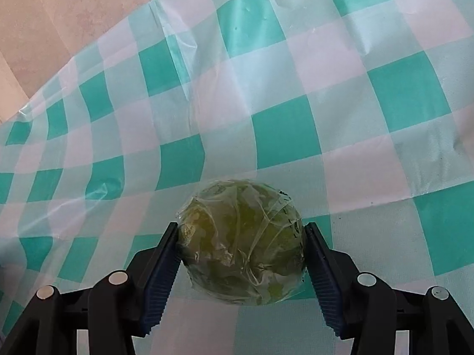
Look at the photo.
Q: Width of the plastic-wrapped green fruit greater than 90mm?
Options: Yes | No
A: No
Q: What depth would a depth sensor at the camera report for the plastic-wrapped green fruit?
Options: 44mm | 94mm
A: 94mm
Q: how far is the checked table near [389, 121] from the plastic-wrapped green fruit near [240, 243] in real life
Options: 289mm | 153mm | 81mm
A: 153mm
